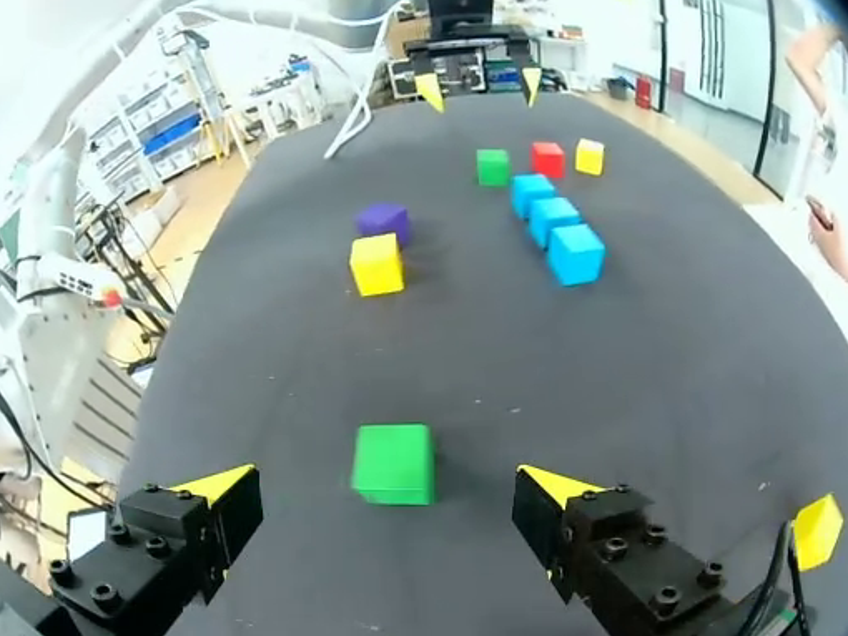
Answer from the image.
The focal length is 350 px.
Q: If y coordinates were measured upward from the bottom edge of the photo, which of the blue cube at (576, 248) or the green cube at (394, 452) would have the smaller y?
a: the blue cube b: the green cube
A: b
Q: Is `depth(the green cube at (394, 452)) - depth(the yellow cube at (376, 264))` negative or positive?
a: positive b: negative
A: b
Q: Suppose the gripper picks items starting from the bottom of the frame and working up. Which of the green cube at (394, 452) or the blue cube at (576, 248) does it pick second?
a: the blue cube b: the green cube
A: a
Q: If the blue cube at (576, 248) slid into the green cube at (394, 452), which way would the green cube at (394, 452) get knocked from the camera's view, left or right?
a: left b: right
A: a
